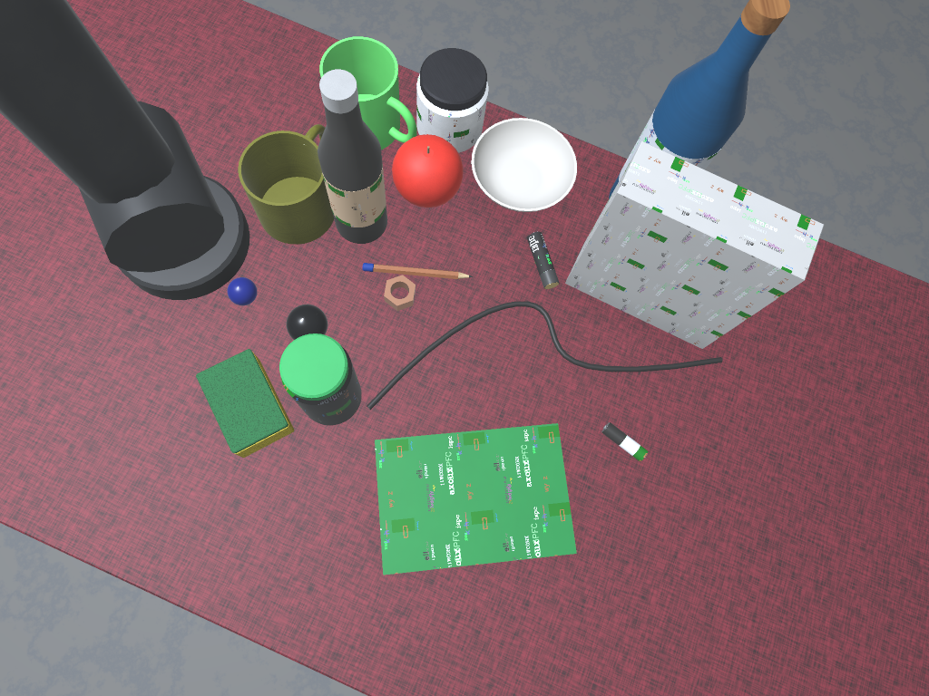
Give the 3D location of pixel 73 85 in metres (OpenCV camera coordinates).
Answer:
(-0.263, -0.177, 0.432)

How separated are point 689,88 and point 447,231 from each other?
297 mm

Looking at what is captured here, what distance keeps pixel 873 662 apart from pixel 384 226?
68.1 centimetres

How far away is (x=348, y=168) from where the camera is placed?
0.592 metres

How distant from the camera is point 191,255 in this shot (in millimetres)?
640

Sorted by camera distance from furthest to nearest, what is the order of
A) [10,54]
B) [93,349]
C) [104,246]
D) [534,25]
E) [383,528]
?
[534,25] > [93,349] > [383,528] > [104,246] > [10,54]

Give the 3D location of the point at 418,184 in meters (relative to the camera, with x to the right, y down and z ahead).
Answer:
(-0.050, -0.177, 0.693)

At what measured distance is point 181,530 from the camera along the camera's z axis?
0.631 meters

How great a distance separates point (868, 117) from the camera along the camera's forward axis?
189.1 centimetres

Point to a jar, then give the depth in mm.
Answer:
(320, 379), 553 mm

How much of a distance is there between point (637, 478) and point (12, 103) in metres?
0.622

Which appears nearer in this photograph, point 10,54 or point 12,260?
point 10,54

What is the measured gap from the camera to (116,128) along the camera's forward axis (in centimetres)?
48.5

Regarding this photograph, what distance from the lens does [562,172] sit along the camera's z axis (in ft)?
2.498

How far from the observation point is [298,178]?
748mm

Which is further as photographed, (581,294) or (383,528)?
(581,294)

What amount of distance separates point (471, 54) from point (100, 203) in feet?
1.337

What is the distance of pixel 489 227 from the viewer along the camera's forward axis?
0.751m
